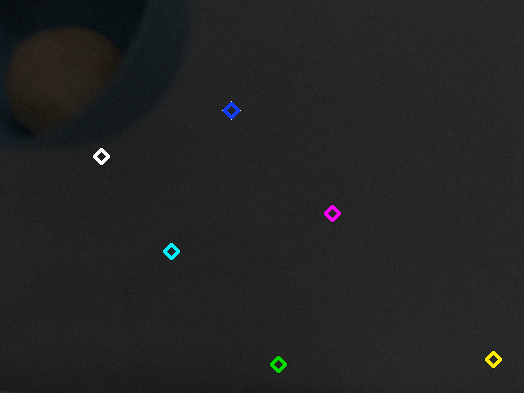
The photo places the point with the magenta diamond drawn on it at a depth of 39.0 cm.
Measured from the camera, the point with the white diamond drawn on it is 41.4 cm away.
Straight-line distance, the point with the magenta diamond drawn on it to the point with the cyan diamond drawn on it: 13.8 cm.
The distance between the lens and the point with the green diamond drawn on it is 42.0 cm.
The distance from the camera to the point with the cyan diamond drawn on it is 41.8 cm.
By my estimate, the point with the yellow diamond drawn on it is 38.7 cm from the camera.
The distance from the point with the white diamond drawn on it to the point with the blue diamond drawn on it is 11.7 cm.
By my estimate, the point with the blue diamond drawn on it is 38.8 cm from the camera.
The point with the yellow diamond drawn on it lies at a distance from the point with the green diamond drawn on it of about 16.7 cm.
